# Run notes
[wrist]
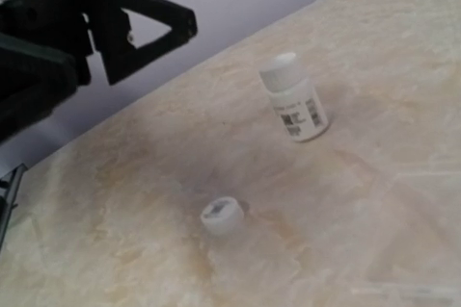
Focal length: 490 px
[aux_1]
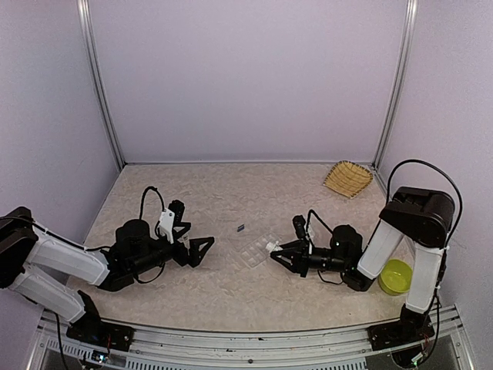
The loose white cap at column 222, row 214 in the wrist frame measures 1.0 inches across.
